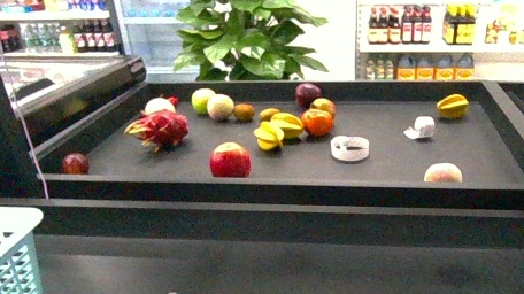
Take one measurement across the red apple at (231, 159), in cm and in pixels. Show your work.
Real size ≈ 9.3 cm
Opposite edges: (209, 159), (249, 159)
Size in the image = 249 - 209 = 40 px
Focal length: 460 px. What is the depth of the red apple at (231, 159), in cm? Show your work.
Depth = focal length × real size / size in the image = 460 × 9.3 / 40 = 107.0 cm
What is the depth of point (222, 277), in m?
0.794
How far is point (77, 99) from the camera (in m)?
1.326
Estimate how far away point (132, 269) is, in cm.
81.5
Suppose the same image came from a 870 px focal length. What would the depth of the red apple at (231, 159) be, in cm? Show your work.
Depth = focal length × real size / size in the image = 870 × 9.3 / 40 = 202.3 cm
